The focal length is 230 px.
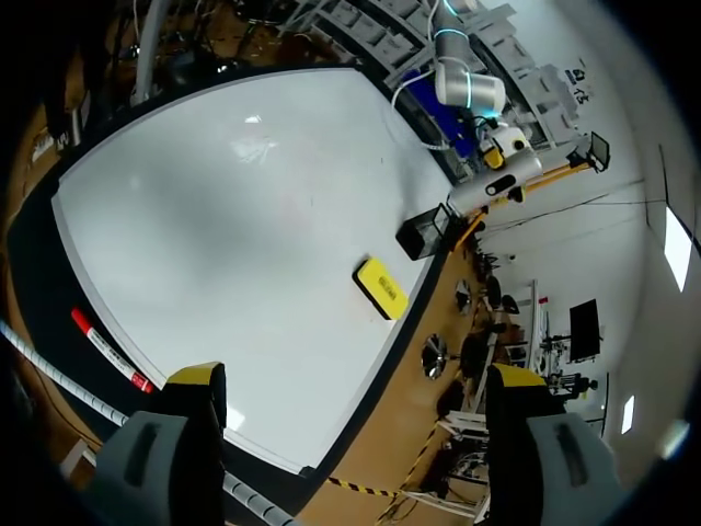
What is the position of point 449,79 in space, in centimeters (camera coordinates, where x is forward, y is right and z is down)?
(32.4, 19.0, -38.5)

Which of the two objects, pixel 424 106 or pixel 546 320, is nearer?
pixel 424 106

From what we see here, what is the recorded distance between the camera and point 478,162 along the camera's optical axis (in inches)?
72.74

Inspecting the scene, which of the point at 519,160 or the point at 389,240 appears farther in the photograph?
the point at 389,240

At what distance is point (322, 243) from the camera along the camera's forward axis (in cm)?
35.5

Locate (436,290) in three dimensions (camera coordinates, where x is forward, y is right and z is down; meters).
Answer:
(1.914, 0.695, 0.196)

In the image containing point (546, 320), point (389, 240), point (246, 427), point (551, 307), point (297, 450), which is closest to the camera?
point (246, 427)

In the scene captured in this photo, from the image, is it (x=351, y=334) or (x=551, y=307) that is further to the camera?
(x=551, y=307)

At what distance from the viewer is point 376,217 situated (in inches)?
17.50

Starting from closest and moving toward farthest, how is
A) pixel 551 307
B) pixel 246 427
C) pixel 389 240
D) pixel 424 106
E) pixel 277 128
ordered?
pixel 246 427 → pixel 277 128 → pixel 389 240 → pixel 424 106 → pixel 551 307

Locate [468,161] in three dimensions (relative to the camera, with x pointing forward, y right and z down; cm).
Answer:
(172.0, 99.3, -94.5)

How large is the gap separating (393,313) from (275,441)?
27.4cm

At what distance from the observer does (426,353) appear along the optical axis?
165.4 centimetres

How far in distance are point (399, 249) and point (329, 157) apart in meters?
0.231

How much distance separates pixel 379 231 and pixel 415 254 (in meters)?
0.100

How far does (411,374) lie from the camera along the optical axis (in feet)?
4.979

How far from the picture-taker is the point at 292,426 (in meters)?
0.254

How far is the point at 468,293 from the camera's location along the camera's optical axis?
229.3 cm

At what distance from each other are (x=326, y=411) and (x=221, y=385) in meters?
0.266

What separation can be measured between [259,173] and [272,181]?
2.5cm

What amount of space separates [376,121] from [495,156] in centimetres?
39.2

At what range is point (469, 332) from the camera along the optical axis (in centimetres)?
217.0

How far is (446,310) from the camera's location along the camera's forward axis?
194.9 centimetres
